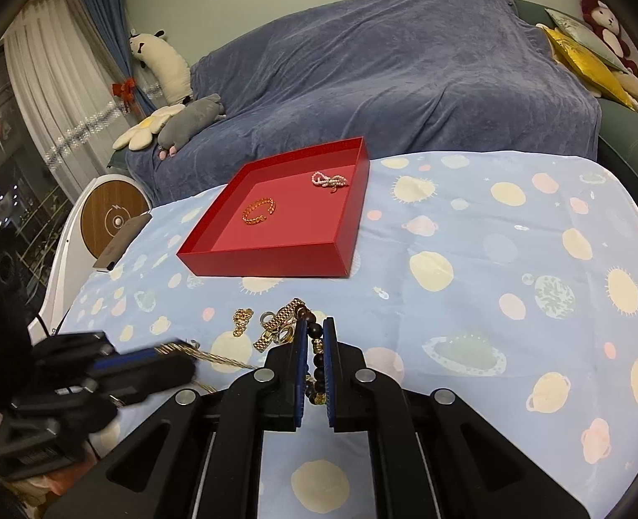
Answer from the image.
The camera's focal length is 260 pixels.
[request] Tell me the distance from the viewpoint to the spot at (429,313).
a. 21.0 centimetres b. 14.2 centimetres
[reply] a
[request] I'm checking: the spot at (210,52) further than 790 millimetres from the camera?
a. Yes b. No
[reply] a
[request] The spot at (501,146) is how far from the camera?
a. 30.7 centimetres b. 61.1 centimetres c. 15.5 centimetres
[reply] b
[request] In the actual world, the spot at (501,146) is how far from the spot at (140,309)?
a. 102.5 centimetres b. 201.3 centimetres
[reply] a
